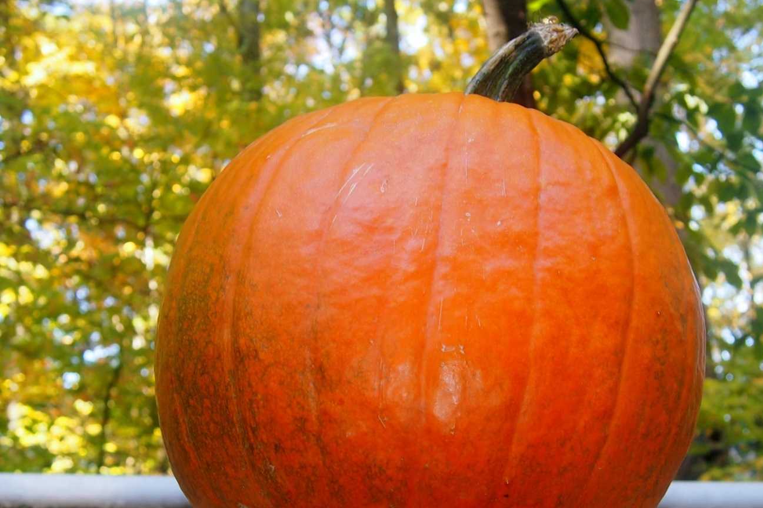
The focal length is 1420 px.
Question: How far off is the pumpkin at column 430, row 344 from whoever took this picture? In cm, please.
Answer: 64.4

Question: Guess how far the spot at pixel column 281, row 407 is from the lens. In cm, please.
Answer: 66.5

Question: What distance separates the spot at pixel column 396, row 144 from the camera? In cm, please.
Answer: 68.4

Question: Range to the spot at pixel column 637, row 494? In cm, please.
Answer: 70.5

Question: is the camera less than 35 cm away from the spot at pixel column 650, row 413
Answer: No.

